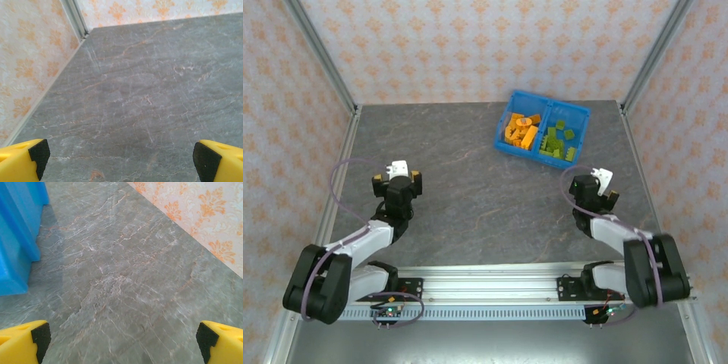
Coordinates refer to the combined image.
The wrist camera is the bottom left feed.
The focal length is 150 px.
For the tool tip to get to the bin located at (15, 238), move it 0.112 meters left, 0.037 meters up and 0.083 meters forward.
